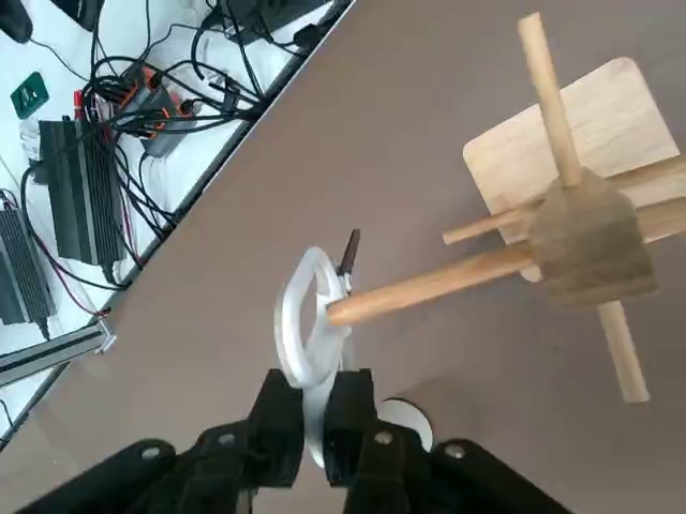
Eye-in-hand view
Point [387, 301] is 332 millimetres above the table.
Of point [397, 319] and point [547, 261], point [397, 319] is lower.
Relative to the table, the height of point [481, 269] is 321 millimetres.
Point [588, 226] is 340 millimetres above the table.
